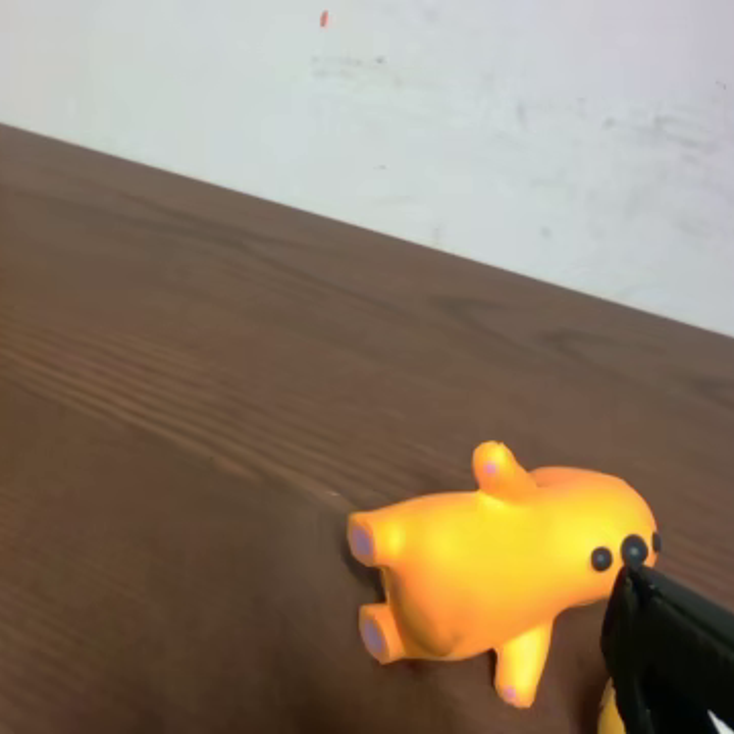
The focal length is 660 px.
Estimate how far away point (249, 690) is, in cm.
25.2
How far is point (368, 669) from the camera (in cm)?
26.6
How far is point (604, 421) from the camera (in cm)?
43.6
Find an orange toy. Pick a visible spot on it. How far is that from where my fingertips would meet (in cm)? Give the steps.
Where the fingertips would meet: at (274, 602), depth: about 9.5 cm
Orange toy: at (500, 553), depth: about 24.5 cm
Ahead = object depth - fingertip depth = 24.5 - 9.5 = 15.0 cm
Right of the fingertips: about 8.2 cm
Down from the fingertips: about 3.5 cm
Distance = sqrt(ahead^2 + right^2 + down^2) = sqrt(15.0^2 + 8.2^2 + 3.5^2) = 17.4 cm
